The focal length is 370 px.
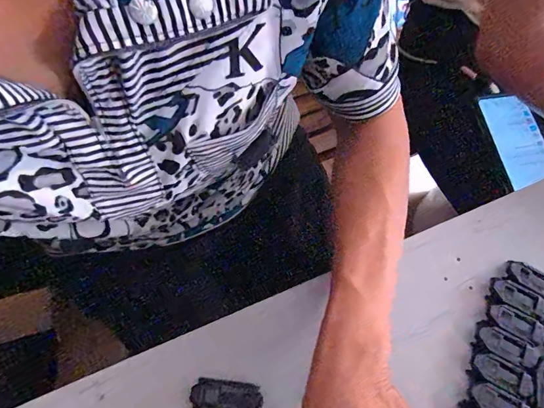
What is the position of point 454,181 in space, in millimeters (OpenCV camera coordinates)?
(291, -35, 559)

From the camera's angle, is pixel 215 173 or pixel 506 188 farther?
pixel 506 188

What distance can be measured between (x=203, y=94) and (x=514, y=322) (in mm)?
298

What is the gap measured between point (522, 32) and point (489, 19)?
0.060m

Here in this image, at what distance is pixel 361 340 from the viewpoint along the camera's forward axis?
22.5 cm

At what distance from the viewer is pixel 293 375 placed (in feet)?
0.973

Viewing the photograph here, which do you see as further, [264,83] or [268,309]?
[268,309]

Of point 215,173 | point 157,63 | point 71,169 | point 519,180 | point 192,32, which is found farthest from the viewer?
point 519,180

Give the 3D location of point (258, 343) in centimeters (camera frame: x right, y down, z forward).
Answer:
(-0.9, 11.8, 31.1)

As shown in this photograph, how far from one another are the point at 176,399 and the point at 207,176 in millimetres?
174

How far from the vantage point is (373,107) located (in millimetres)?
281

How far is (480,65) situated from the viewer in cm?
50.3

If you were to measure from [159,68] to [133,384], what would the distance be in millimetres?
230

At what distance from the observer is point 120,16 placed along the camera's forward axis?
0.175 meters

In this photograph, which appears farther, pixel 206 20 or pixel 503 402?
pixel 503 402

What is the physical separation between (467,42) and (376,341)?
48.2 centimetres

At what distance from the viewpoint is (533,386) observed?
0.263 metres

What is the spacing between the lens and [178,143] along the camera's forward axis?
24.2cm

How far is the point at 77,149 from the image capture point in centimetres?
23.3

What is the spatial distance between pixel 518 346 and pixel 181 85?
31.6cm

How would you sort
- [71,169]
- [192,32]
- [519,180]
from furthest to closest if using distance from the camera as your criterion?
[519,180] → [71,169] → [192,32]

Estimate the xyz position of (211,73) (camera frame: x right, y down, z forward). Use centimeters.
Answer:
(-3.2, -7.3, 22.0)

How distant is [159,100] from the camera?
0.226 metres
